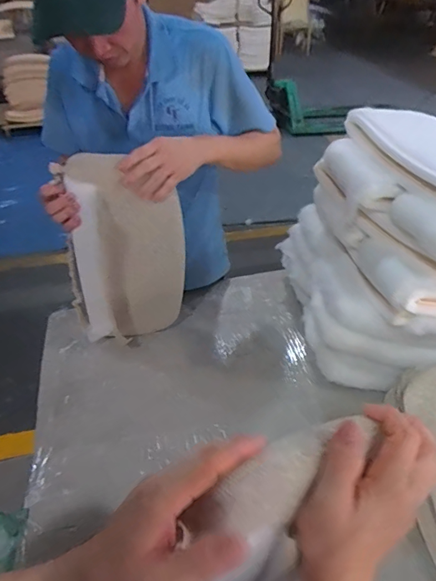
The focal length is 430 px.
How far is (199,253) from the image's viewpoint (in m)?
1.135

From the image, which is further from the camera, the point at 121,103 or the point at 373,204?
the point at 121,103

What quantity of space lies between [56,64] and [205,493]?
2.983ft

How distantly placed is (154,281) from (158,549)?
0.681 metres

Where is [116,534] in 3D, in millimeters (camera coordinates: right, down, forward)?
(-71, 171, 303)

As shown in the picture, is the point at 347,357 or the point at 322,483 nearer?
the point at 322,483

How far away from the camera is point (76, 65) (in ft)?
2.952

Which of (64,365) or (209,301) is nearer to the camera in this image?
(64,365)

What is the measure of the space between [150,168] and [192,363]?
44.7 cm

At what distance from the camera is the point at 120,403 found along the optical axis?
90.1 cm

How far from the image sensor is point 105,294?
0.945 meters

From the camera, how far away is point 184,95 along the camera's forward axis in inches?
35.00

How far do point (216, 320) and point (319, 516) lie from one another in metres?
0.789

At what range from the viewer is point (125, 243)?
87.4 cm

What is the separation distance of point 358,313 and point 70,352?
644 mm

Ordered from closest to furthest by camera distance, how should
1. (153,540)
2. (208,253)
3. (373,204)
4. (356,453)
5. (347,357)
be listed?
(153,540) → (356,453) → (373,204) → (347,357) → (208,253)

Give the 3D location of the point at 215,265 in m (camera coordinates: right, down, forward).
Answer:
(-0.007, -0.067, 1.175)

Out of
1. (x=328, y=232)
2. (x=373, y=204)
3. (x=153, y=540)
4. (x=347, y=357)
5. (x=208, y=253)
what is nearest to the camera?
(x=153, y=540)

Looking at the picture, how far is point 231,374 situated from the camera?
0.968 meters

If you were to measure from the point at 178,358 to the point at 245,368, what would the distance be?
0.156 metres

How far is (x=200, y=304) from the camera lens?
3.797 ft

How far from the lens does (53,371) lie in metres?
0.968

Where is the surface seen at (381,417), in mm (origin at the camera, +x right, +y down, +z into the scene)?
(138, 107, 365)
